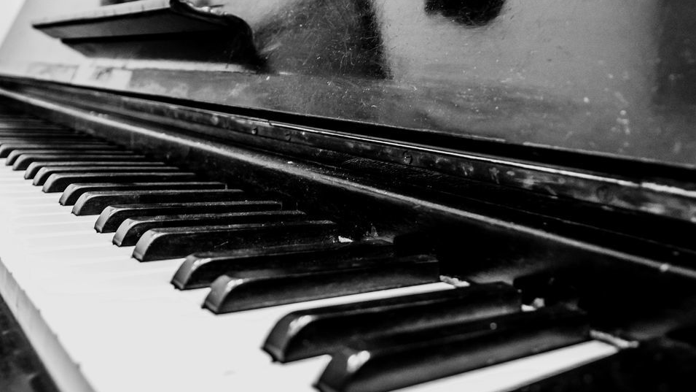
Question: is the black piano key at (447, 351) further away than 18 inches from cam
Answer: No.

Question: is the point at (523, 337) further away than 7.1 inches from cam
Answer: Yes.

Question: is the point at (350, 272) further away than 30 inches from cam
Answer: No.

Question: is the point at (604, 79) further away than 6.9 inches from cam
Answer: Yes.

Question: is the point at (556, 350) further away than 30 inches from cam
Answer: No.

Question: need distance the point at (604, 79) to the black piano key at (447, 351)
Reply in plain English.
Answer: The point at (604, 79) and the black piano key at (447, 351) are 11.4 centimeters apart.

